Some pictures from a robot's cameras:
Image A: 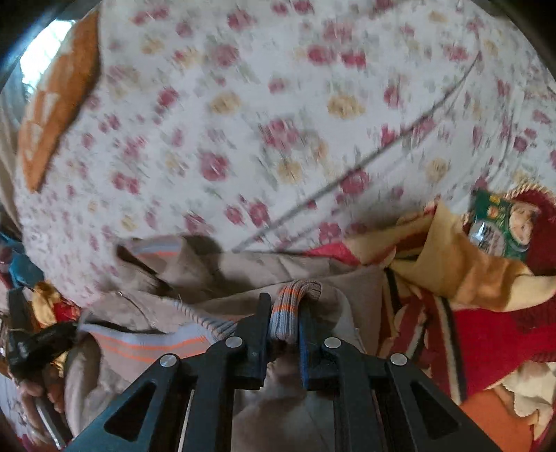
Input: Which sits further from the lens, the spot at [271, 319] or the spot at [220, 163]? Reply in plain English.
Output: I think the spot at [220, 163].
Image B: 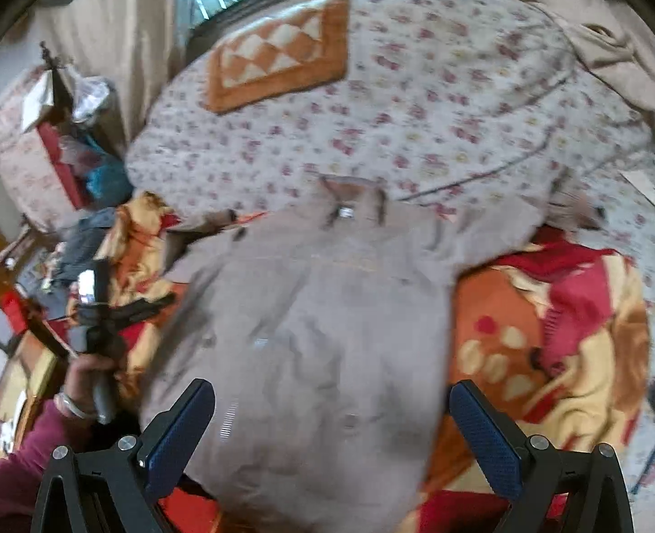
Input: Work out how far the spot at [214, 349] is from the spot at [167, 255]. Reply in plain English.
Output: Just about 0.344 m.
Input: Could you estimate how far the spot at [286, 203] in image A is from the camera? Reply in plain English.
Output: Somewhere near 0.176 m.
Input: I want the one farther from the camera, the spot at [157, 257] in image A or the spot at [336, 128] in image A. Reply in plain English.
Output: It would be the spot at [157, 257] in image A.
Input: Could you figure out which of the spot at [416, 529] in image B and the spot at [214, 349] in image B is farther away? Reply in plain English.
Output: The spot at [214, 349] in image B lies farther out.
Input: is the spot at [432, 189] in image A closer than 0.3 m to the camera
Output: Yes.
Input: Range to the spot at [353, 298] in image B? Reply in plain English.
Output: 0.366 m from the camera.
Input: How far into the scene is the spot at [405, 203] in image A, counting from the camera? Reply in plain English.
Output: Looks like 0.165 m.
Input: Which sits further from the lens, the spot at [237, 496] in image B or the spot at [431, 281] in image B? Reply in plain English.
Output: The spot at [431, 281] in image B, it's more distant.
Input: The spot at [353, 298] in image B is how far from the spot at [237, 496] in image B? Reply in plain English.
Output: 0.275 m
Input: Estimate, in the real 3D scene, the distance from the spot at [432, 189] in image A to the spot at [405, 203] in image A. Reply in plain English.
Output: The distance is about 0.032 m.
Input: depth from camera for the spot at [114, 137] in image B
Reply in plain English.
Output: Maybe 1.069 m.
